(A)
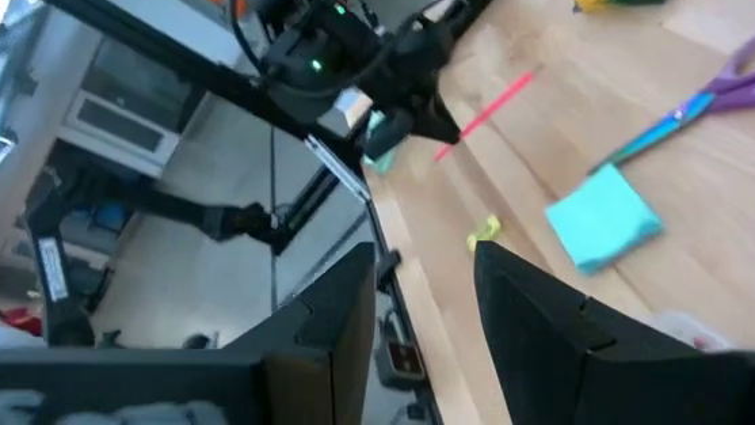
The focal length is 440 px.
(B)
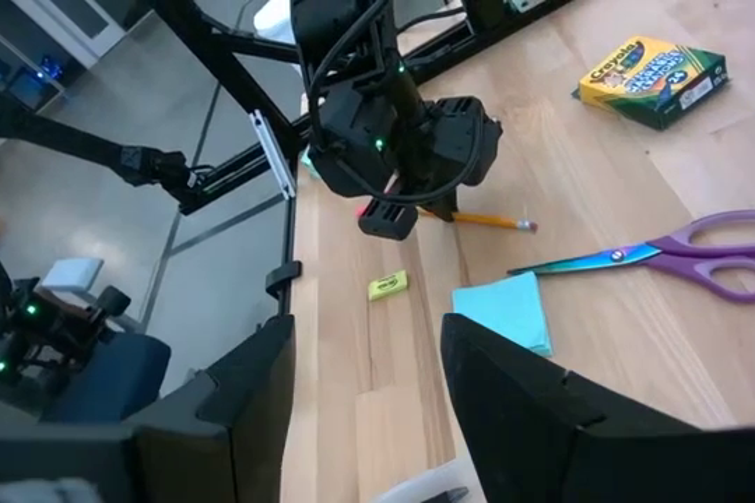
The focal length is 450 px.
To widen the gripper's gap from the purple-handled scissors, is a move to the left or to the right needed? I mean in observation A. left
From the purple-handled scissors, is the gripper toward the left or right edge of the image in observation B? left
